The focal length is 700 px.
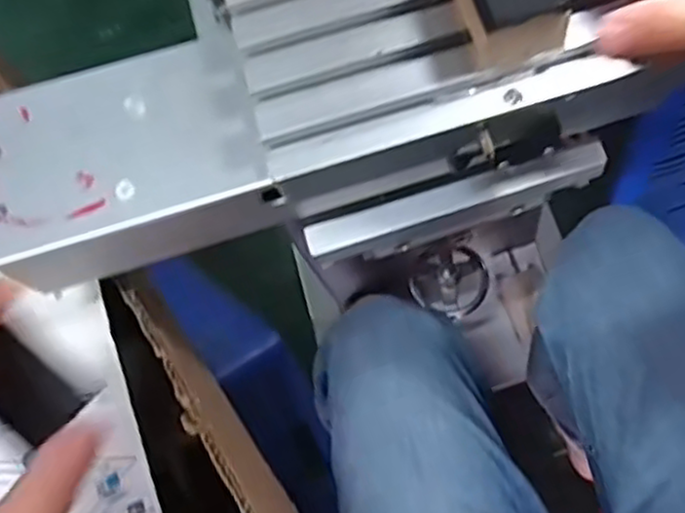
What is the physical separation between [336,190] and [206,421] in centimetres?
16.2

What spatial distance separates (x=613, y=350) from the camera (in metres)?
0.465

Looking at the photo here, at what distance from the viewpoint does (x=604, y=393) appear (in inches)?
19.11

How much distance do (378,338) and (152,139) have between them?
226 millimetres

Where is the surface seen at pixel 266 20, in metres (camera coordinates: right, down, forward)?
(-0.039, -0.131, 0.400)

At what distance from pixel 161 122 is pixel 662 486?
1.312 feet

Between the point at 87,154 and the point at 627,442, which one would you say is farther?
the point at 627,442

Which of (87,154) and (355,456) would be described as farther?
(355,456)

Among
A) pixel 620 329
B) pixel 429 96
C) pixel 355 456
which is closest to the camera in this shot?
pixel 429 96

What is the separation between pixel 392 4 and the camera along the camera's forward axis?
387 mm

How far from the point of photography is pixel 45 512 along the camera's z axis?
0.306m

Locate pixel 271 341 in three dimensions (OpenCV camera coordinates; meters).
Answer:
(-0.107, 0.138, 1.184)

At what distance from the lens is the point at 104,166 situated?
410mm

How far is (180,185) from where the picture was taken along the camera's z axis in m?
0.399

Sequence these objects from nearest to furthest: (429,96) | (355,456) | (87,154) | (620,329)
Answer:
(429,96) < (87,154) < (620,329) < (355,456)

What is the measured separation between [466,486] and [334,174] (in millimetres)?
250

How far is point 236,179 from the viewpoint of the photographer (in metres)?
0.393

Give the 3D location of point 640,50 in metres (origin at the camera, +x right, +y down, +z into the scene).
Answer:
(0.129, -0.090, 0.283)

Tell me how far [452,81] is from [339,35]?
2.83 inches

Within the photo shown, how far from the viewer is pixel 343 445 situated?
54.0 centimetres

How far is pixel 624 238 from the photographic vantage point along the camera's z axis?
1.559 ft

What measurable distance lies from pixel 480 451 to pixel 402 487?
0.066 metres

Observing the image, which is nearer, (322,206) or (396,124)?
(396,124)
